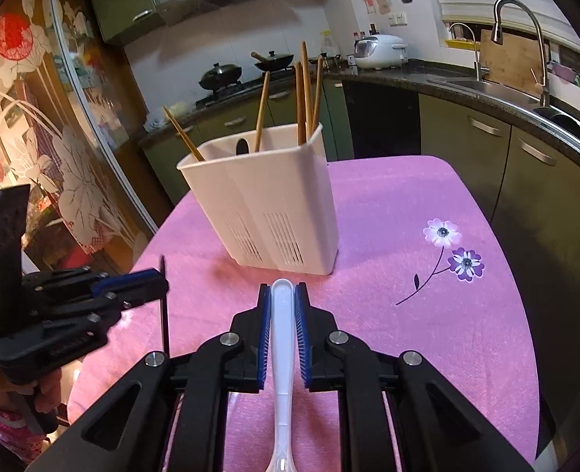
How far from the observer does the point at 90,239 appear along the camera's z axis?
2.143ft

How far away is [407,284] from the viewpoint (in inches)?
9.32

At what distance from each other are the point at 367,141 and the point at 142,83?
1.805 metres

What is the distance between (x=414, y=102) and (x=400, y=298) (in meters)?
0.854

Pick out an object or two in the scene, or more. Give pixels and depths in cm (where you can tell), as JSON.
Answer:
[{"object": "tablecloth", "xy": [418, 348]}, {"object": "caddy", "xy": [265, 207], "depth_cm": 22.0}, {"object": "white spoon", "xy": [282, 352], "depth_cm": 10.8}]

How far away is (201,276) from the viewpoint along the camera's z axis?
32.4 centimetres

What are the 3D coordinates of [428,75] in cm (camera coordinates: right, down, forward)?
(63.5, -71.3, 76.8)

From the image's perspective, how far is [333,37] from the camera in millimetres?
1566

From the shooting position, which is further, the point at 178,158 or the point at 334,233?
the point at 178,158

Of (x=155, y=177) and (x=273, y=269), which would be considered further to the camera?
(x=155, y=177)

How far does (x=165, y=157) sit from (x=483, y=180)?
169.7 cm

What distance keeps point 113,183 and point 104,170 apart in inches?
3.36

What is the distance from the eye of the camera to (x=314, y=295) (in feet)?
0.854

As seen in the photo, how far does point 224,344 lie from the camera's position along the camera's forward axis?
0.075 metres

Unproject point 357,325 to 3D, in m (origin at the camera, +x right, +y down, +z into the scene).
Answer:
(0.067, 0.088, 0.220)

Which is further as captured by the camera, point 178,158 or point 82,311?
point 178,158

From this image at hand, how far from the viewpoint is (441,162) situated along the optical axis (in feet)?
1.274

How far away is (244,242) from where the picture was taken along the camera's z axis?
0.276 metres
